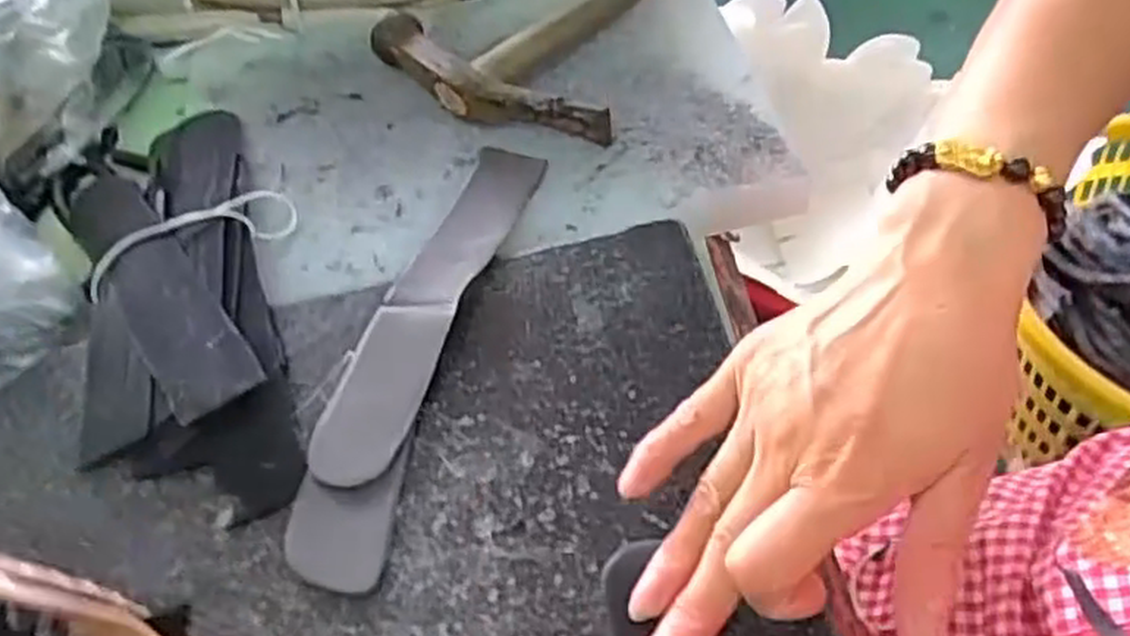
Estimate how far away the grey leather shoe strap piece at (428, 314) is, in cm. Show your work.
Edges: (507, 152), (332, 488)
Actual size ≈ 16.3 cm
Size in the image = √((507 − 332)² + (488 − 152)²) = 379 px
Focal length ≈ 880 px
Depth = focal length × actual size / size in the image = 880 × 16.3 / 379 = 37.8 cm
